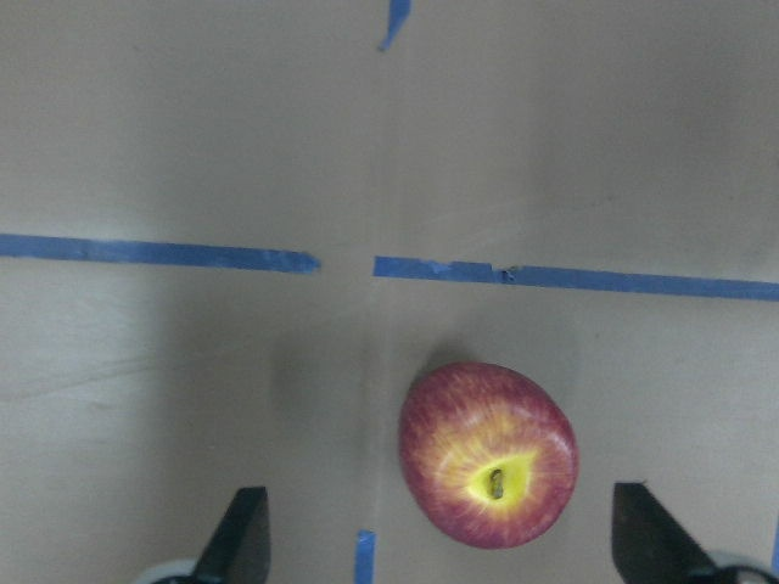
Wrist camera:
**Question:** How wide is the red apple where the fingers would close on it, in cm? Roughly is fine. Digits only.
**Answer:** 7

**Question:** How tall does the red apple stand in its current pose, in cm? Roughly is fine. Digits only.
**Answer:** 6

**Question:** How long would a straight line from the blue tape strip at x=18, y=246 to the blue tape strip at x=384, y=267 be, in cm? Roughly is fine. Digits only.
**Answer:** 16

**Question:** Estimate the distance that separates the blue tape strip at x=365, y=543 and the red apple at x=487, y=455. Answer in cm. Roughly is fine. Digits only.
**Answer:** 11

